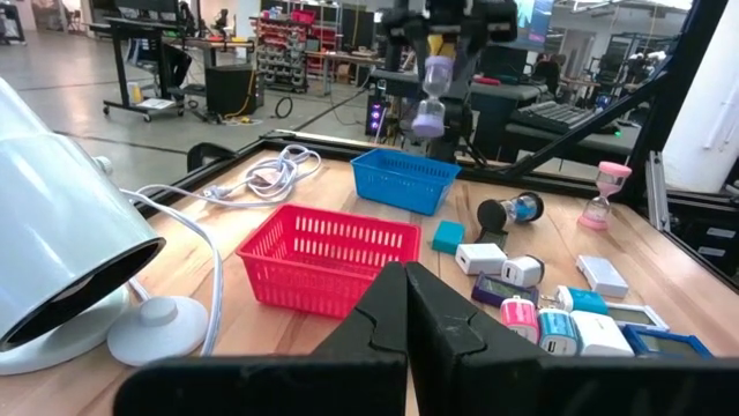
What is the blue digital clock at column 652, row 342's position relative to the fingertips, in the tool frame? 240 millimetres right, 168 millimetres down, 176 millimetres forward.
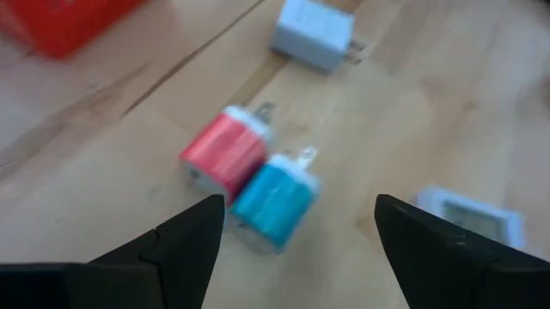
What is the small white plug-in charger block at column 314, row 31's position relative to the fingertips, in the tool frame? 12 millimetres right, 70 millimetres up, 91 millimetres forward.
